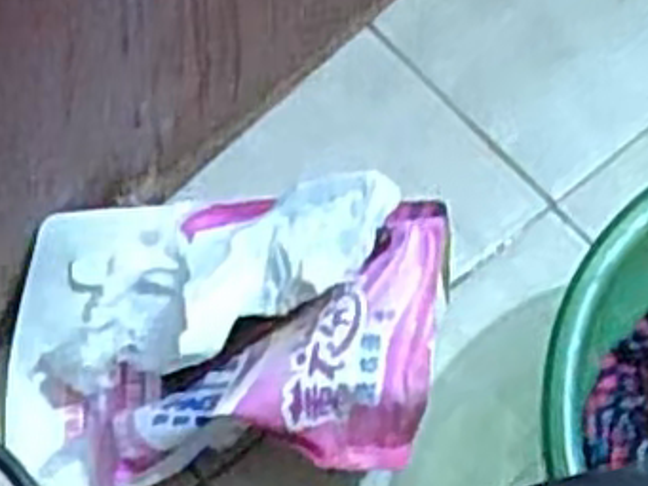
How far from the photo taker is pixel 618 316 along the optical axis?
768 mm

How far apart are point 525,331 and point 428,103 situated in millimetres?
165

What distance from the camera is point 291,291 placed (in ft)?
2.424

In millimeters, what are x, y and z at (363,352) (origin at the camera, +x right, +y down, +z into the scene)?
(22, 60, 703)

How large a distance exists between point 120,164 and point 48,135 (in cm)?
9.2

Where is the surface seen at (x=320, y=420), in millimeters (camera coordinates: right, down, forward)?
(-2, 96, 690)

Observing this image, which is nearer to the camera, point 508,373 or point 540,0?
point 508,373

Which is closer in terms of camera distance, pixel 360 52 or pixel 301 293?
pixel 301 293

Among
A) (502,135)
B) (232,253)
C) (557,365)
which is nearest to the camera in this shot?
(557,365)

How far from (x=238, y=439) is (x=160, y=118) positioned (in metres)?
0.199

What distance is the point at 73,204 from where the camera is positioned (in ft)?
2.461

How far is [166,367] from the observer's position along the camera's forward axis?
0.767m

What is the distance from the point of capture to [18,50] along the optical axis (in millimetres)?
585

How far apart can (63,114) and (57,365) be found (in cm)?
18.3

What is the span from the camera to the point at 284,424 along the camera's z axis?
0.691 metres

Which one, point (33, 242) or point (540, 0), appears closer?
point (33, 242)

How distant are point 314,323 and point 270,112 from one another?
0.188m

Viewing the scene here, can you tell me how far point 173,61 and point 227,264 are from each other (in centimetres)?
12.3

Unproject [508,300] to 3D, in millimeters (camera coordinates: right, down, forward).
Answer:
(121, 38, 845)

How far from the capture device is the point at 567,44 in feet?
2.990

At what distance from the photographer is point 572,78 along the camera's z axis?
902 mm

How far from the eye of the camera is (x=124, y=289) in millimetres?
775

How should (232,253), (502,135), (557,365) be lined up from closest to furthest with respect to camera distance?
(557,365) → (232,253) → (502,135)
